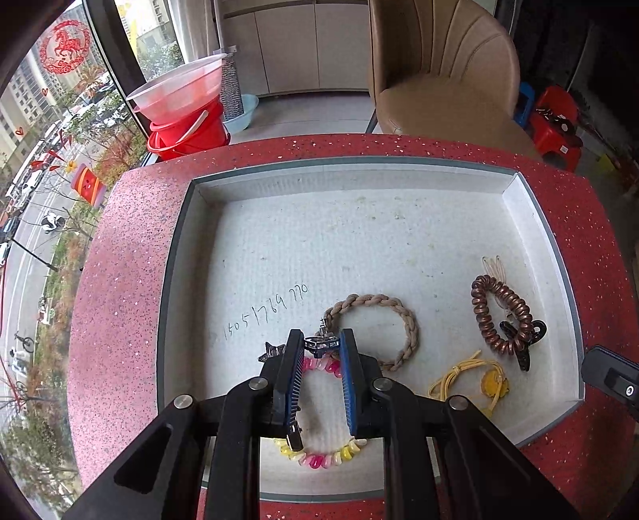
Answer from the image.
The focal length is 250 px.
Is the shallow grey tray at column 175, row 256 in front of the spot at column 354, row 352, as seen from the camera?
No.
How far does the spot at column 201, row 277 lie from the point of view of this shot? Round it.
16 centimetres.
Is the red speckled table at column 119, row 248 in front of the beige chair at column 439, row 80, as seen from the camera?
Yes.
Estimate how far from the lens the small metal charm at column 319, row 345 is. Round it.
13 centimetres.
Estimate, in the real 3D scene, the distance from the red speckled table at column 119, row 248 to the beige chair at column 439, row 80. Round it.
89 centimetres.
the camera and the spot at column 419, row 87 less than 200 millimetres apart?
No.
